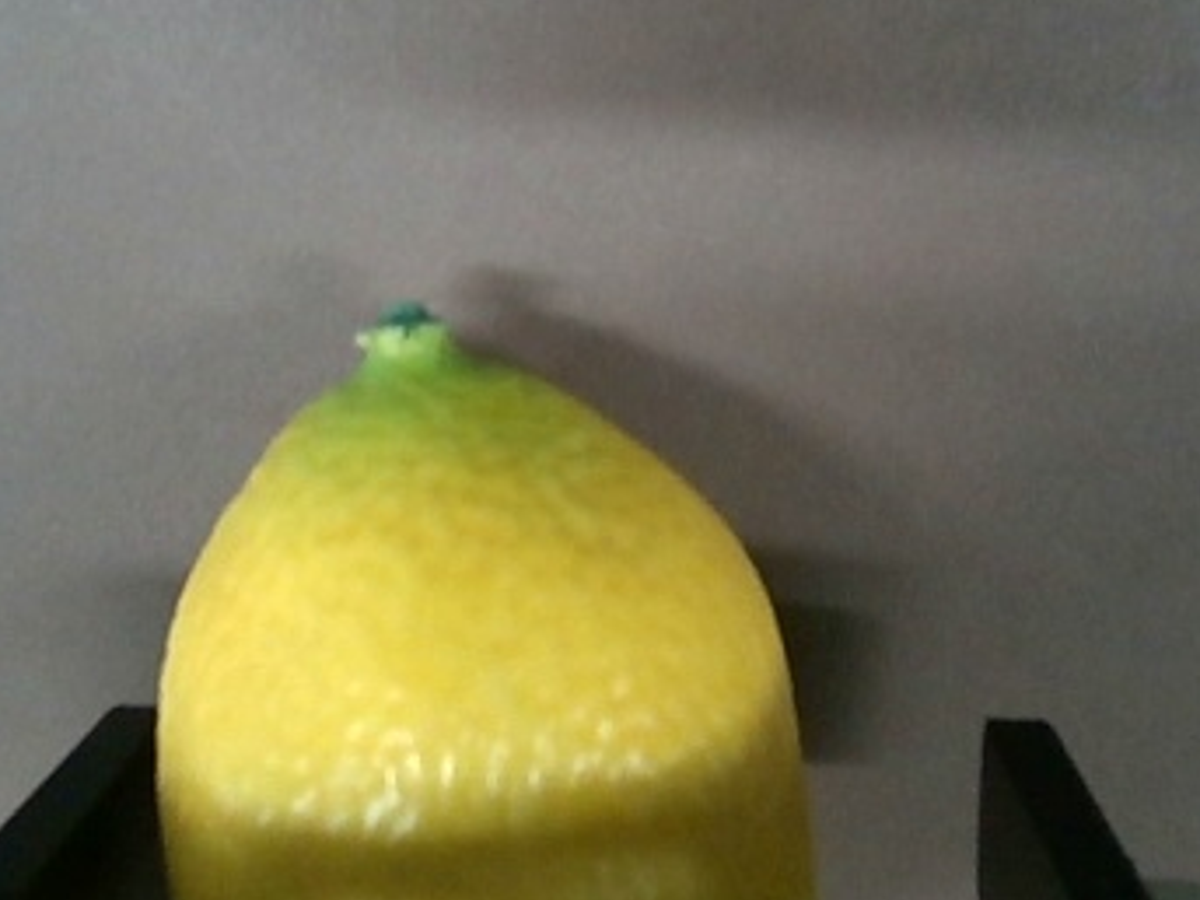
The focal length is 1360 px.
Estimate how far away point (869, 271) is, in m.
0.150
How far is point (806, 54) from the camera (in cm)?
14.4
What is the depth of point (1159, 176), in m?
0.147
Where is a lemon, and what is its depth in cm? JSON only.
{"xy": [484, 772], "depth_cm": 10.8}
